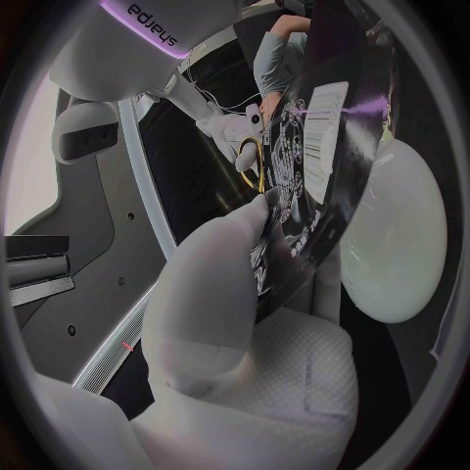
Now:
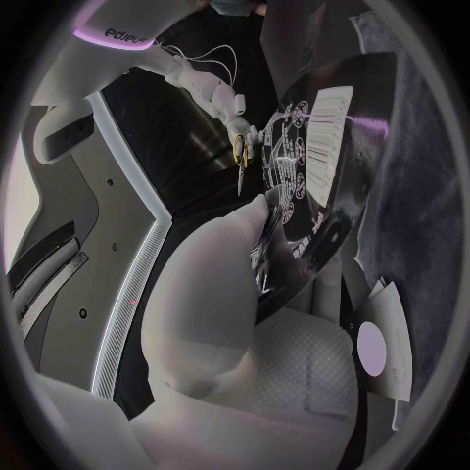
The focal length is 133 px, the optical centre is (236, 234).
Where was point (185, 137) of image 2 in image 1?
[211, 196]
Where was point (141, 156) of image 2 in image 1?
[166, 202]
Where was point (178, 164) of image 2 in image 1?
[201, 220]
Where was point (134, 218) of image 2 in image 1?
[147, 261]
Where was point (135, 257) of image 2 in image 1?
[140, 300]
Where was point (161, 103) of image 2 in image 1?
[191, 155]
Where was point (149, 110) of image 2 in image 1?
[179, 159]
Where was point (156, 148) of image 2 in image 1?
[181, 198]
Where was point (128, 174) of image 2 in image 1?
[150, 216]
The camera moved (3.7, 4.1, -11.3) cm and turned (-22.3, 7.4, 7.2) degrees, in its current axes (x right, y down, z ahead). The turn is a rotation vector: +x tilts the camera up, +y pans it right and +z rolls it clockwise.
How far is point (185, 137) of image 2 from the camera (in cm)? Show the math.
In image 1: (211, 196)
Lens distortion: too large to triangulate
Depth ≈ 131.7 cm
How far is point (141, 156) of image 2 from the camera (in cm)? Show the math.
In image 1: (166, 202)
Lens distortion: too large to triangulate
Depth ≈ 142.6 cm
